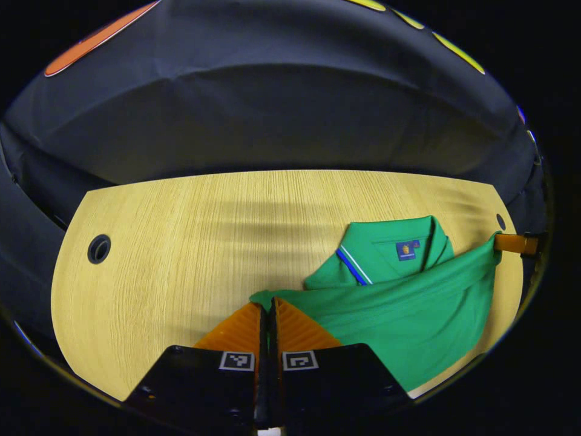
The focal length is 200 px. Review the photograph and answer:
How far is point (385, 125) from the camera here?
0.234m

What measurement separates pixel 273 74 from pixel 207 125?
118 millimetres

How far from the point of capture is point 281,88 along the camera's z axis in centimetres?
18.7

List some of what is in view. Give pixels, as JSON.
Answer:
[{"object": "wooden table", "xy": [187, 243]}, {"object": "green polo shirt", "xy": [406, 302]}]

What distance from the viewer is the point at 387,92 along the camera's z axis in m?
0.187

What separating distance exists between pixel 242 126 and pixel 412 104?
25.7cm

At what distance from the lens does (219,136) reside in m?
0.238

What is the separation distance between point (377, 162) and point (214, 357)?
0.350 meters

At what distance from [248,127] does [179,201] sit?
0.166m

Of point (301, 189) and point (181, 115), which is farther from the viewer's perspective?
point (301, 189)

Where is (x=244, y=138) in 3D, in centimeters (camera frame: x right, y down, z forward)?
(-6.2, -12.7, 24.7)

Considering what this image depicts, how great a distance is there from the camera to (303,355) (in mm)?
64

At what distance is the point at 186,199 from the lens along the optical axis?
27.0cm

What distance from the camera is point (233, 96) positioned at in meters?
0.188

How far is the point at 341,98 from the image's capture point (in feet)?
0.665

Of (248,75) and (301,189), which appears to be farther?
(301,189)

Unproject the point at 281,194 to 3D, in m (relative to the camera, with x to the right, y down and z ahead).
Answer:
(-0.014, -0.039, 0.285)
